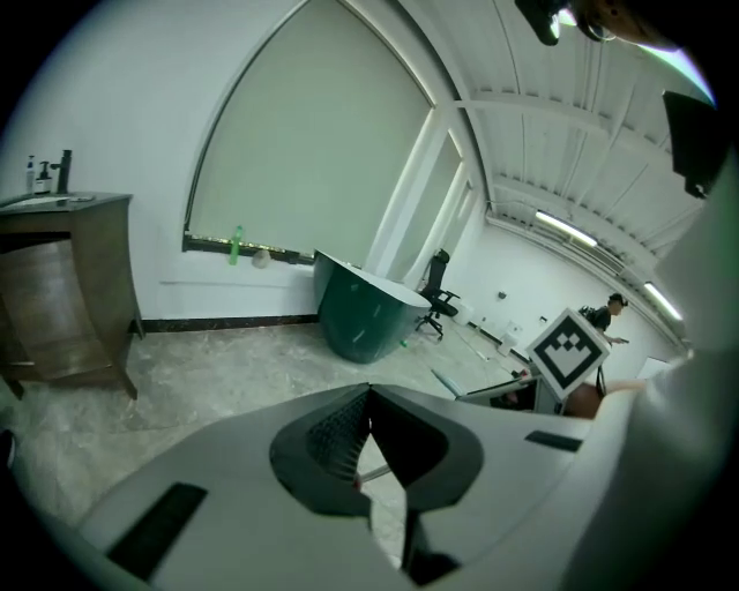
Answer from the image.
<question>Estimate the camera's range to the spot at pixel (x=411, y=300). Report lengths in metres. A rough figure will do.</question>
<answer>Close to 1.77 m.</answer>
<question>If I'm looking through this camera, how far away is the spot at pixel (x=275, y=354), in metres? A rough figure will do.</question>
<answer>About 1.03 m.</answer>
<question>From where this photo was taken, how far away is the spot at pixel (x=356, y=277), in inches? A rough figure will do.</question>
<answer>It's about 32 in away.</answer>
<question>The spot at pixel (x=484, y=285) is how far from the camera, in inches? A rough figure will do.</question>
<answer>I'd say 153 in.</answer>
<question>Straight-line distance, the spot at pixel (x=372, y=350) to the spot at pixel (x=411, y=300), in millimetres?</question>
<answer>Somewhere around 801 mm.</answer>
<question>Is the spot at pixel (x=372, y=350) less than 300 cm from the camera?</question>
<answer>Yes.</answer>
